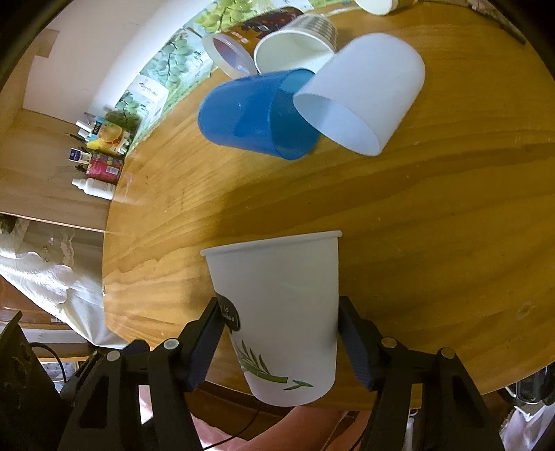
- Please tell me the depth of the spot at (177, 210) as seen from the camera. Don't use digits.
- Twenty-four centimetres
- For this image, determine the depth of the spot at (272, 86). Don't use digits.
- Eleven centimetres
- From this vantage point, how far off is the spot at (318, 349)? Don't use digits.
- Nine centimetres
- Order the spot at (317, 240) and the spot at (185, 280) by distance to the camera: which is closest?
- The spot at (317, 240)
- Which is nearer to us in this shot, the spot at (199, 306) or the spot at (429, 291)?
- The spot at (429, 291)
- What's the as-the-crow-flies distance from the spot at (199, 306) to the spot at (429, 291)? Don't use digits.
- Twenty centimetres
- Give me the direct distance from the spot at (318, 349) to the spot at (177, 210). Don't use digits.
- Twenty-three centimetres
